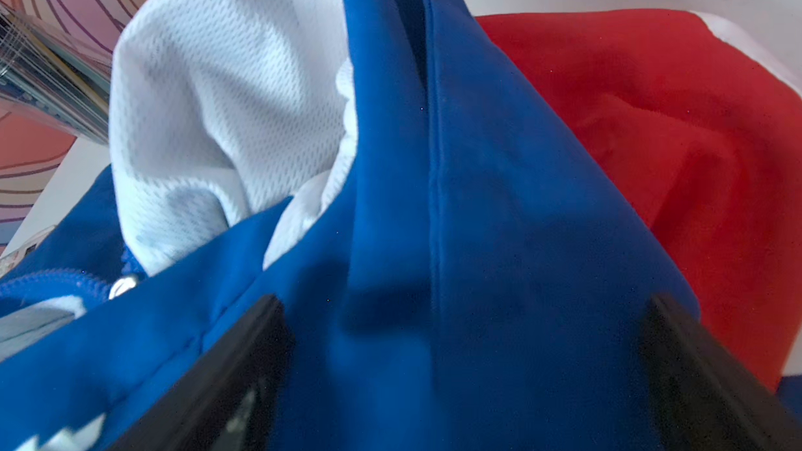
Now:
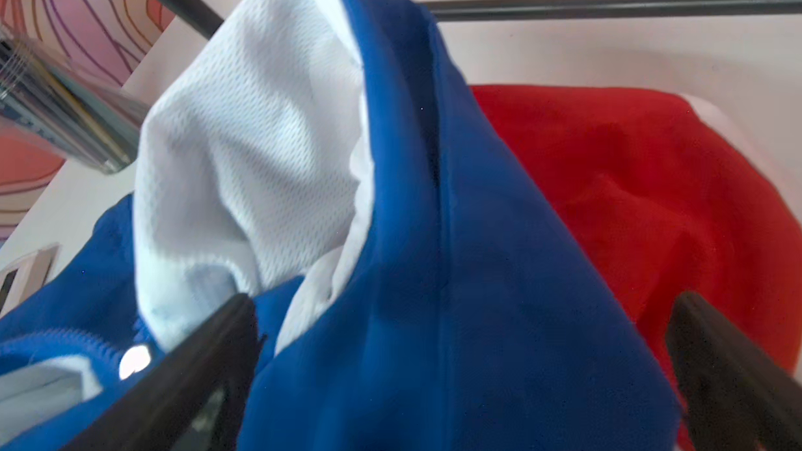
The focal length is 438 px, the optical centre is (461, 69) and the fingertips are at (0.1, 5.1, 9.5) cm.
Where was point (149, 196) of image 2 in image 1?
[125, 121]
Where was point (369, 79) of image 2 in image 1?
out of view
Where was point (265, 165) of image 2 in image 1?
[251, 96]
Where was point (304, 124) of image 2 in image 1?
[289, 51]
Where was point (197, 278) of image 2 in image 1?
[180, 201]
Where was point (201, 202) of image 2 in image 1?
[184, 129]
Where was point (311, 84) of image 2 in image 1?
[296, 10]
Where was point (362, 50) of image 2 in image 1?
out of view
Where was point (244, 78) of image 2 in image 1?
out of view
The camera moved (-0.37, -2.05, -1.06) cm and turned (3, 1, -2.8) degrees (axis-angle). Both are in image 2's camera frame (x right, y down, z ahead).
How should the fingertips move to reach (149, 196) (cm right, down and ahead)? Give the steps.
Same point in image 1: (125, 121)
Lens distortion: small, but non-square pixels can throw off triangulation
Depth ≈ 13.7 cm
Right of the camera ≈ -9.8 cm
Down from the camera ≈ 3.7 cm
From the fingertips = (right, down, depth) − fingertips = (-9.8, 3.7, 13.7) − (0.1, 5.1, 9.5) = (-9.9, -1.4, 4.2) cm
If I closed now, would that point be between the fingertips? no
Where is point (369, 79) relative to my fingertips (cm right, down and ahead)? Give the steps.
Same point in image 1: out of view, so can't triangulate
Depth ≈ 13.1 cm
Right of the camera = (x − centre x) × depth / focal length = (369 − 461) × 13.1 / 438 = -2.8 cm
Down from the camera = (y − centre y) × depth / focal length = (79 − 69) × 13.1 / 438 = 0.3 cm
From the fingertips = (right, down, depth) − fingertips = (-2.8, 0.3, 13.1) − (0.1, 5.1, 9.5) = (-2.9, -4.8, 3.6) cm
If I closed now, would that point be between the fingertips? no
